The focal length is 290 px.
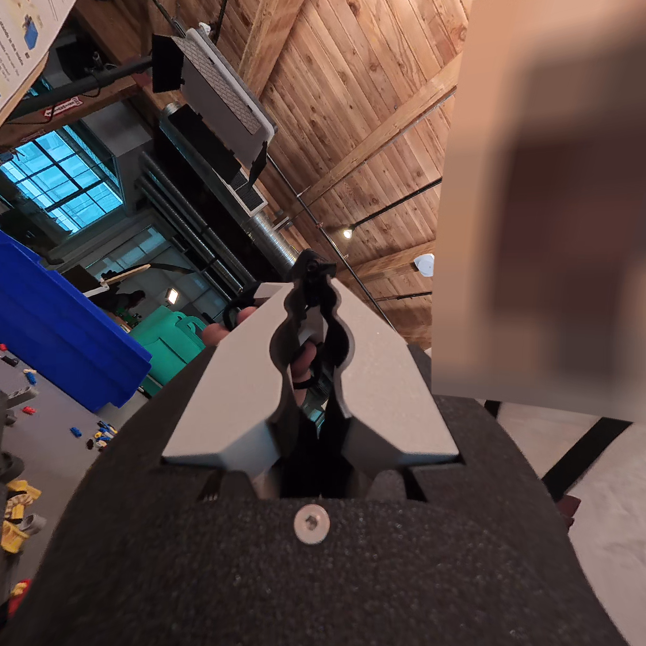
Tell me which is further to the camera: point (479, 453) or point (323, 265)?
point (323, 265)

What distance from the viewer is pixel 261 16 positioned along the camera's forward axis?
229.3cm

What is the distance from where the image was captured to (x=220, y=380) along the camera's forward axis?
0.270 ft

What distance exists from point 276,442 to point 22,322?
515mm

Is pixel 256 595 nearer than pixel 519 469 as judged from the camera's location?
Yes

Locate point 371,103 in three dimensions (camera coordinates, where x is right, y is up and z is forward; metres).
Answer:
(0.423, 1.957, 2.622)

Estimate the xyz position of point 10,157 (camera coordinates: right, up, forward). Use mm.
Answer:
(-3459, 1818, 3133)

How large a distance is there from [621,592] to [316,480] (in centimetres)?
20.5

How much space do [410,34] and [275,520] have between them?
3.008 meters

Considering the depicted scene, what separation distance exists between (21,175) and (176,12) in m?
3.843

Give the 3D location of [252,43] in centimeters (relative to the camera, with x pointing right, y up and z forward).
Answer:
(-61.6, 241.5, 250.2)

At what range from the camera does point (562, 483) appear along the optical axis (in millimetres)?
223

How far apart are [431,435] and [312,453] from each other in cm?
5.8

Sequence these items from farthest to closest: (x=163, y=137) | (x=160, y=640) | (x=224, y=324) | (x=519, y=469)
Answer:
1. (x=163, y=137)
2. (x=224, y=324)
3. (x=519, y=469)
4. (x=160, y=640)

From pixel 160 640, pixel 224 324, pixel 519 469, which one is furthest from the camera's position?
pixel 224 324

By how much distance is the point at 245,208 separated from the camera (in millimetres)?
3600

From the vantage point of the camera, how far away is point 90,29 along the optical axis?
3.539 metres

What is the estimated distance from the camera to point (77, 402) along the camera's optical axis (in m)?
0.419

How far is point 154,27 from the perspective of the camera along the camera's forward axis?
10.577 feet

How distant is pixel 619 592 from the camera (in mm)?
173

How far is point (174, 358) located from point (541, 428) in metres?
1.391

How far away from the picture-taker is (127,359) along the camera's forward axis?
446 millimetres

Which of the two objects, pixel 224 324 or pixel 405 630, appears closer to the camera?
pixel 405 630
